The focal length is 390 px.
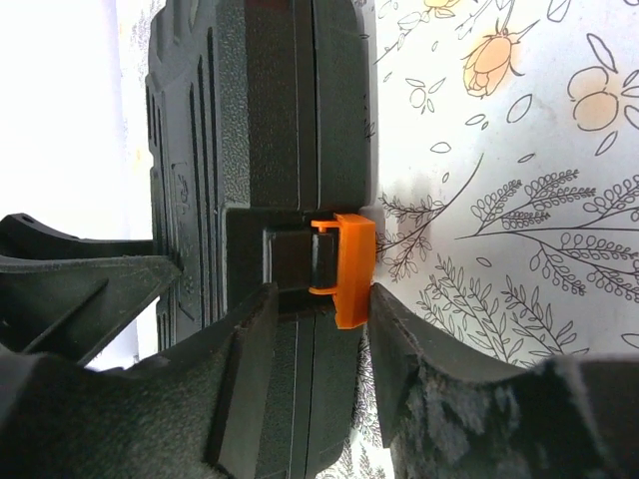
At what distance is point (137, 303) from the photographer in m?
0.202

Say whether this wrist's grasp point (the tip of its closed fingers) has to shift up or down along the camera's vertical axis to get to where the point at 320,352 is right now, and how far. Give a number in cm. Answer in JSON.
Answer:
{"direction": "down", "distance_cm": 2.8}

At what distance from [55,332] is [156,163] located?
104 millimetres

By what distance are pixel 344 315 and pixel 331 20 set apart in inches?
4.49

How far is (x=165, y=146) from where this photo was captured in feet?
0.681

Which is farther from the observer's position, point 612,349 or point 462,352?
point 612,349

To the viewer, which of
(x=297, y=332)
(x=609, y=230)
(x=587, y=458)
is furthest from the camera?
(x=297, y=332)

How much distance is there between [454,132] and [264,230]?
0.258ft

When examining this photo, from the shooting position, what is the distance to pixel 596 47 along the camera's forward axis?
0.102 m

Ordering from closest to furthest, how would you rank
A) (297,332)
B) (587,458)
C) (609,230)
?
1. (587,458)
2. (609,230)
3. (297,332)

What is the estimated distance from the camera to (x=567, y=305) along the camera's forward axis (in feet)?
0.368

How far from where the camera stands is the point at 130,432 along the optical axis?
44 mm

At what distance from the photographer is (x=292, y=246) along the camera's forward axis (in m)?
0.153

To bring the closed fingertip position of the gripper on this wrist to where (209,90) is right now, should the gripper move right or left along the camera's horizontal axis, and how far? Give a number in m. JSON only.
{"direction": "left", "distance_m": 0.043}

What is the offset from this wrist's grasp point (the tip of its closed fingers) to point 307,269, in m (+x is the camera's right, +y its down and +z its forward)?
(-0.006, -0.008, 0.010)

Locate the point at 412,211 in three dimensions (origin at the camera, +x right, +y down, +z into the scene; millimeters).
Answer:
(36, -13, 158)

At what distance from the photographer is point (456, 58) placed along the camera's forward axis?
0.447 feet

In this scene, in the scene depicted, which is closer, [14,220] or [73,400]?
[73,400]

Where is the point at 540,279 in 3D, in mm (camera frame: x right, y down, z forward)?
(66, 11, 118)

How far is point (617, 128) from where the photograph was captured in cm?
9.9

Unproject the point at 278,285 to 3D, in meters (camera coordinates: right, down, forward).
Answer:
(-0.018, 0.016, 0.154)

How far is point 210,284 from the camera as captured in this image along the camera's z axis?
170 mm

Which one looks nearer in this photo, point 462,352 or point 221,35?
point 462,352

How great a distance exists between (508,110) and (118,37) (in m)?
0.791

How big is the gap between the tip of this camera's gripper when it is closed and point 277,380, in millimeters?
42

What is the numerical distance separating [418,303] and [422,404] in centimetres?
9.4

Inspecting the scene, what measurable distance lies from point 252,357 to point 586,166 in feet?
0.337
